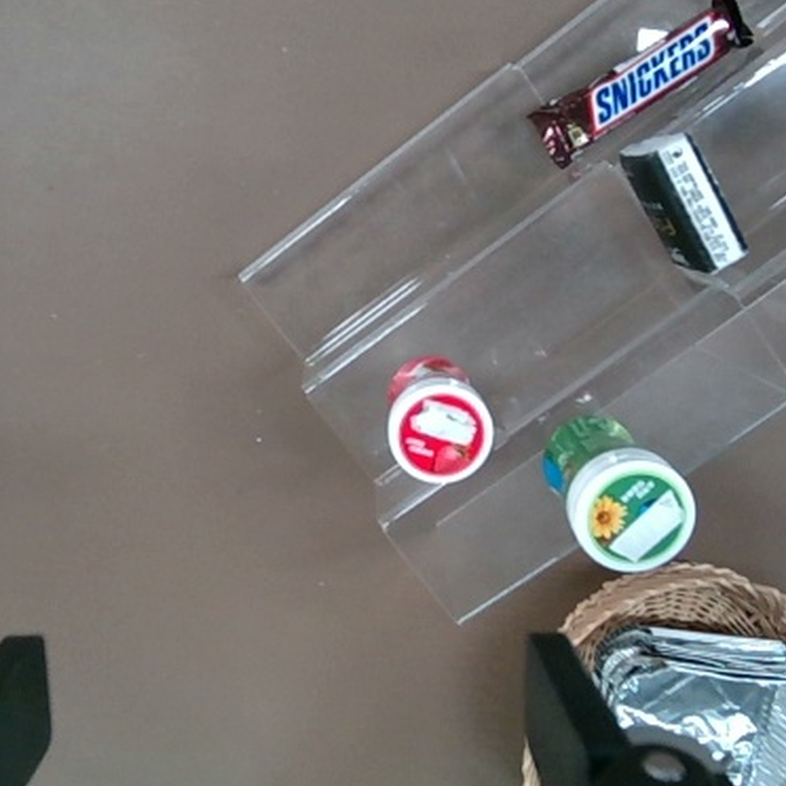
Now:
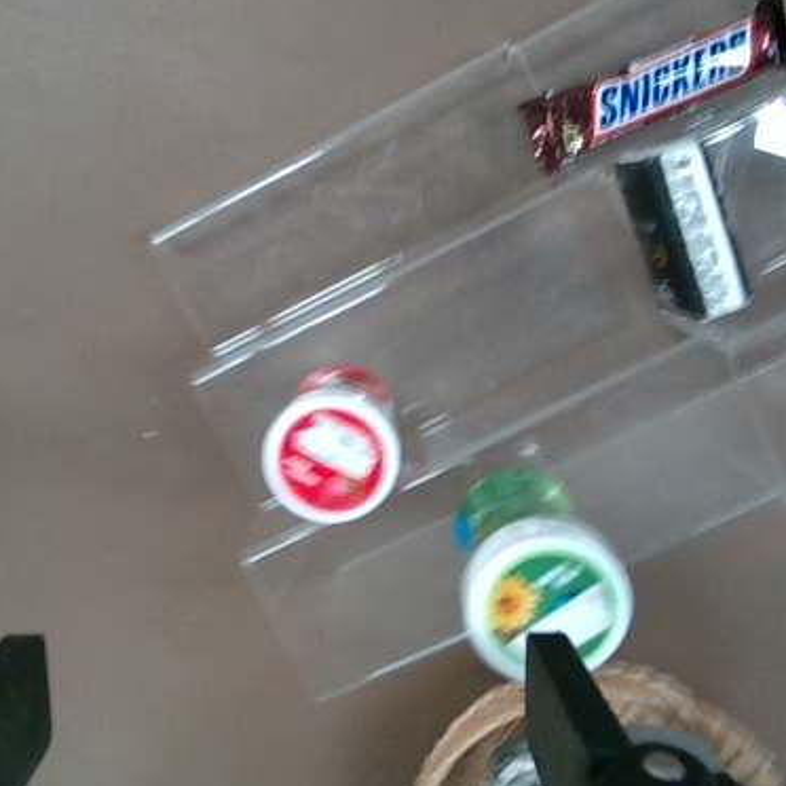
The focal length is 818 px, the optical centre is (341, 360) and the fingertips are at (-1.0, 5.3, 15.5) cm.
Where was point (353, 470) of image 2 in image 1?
[461, 438]
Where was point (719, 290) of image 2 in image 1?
[722, 246]
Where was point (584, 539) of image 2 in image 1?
[652, 459]
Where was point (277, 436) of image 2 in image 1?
[396, 422]
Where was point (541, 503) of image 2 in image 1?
[612, 438]
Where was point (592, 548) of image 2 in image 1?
[659, 464]
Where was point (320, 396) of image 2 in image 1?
[424, 386]
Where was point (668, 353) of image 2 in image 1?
[690, 304]
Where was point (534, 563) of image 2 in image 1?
[620, 483]
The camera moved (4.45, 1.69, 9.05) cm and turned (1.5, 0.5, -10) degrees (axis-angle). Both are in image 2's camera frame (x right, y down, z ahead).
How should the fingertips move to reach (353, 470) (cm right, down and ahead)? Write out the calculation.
Match in image 1: (461, 438)
Lens distortion: small
Without the rotation = (461, 438) rotated by (-1.5, -0.5, 10) degrees = (437, 479)
Parallax in x = 437 - 353 = 84 px
Pixels from centre = 437 - 341 = 96 px
Depth = (focal length * move right - pixels from centre * move ahead) / parallax = (818 * 4.45 - 96 * 9.05) / 84 = (3640.1 - 868.8) / 84 = 2771.3 / 84 = 33.0 cm
Right of the camera = (x - centre x) * depth / focal length = (353 - 341) * 33.0 / 818 = 0.5 cm
Down from the camera = (y - centre y) * depth / focal length = (470 - 360) * 33.0 / 818 = 4.4 cm
Offset = (right, down, depth) - fingertips = (0.5, 4.4, 33.0) - (-1.0, 5.3, 15.5) = (1.5, -0.9, 17.5) cm
Between the fingers? no
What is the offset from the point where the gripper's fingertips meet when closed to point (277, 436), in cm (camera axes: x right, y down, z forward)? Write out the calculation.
Match in image 1: (396, 422)
Lens distortion: small
Without the rotation = (396, 422) rotated by (-1.5, -0.5, 10) degrees = (376, 451)
Parallax in x = 376 - 277 = 99 px
Pixels from centre = 376 - 341 = 35 px
Depth = (focal length * move right - pixels from centre * move ahead) / parallax = (818 * 4.45 - 35 * 9.05) / 99 = (3640.1 - 316.75) / 99 = 3323.35 / 99 = 33.6 cm
Right of the camera = (x - centre x) * depth / focal length = (277 - 341) * 33.6 / 818 = -2.6 cm
Down from the camera = (y - centre y) * depth / focal length = (436 - 360) * 33.6 / 818 = 3.1 cm
Offset = (right, down, depth) - fingertips = (-2.6, 3.1, 33.6) - (-1.0, 5.3, 15.5) = (-1.6, -2.2, 18.1) cm
Between the fingers? no
